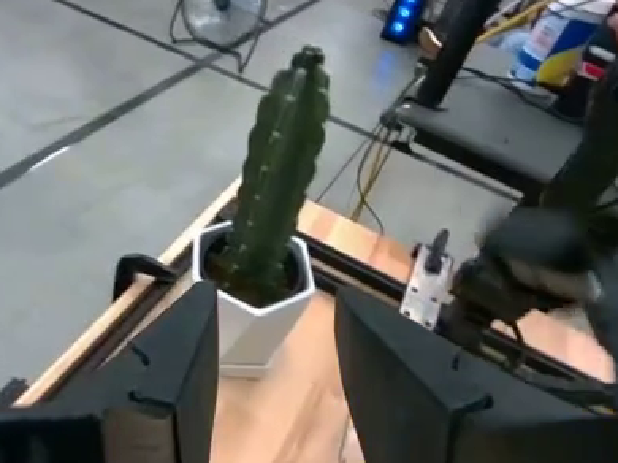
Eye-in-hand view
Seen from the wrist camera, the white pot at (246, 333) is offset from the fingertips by 0.2 centimetres left.
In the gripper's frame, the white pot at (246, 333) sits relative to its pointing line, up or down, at 24.0 centimetres down.
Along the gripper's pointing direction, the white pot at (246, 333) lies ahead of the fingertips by 36.3 centimetres.
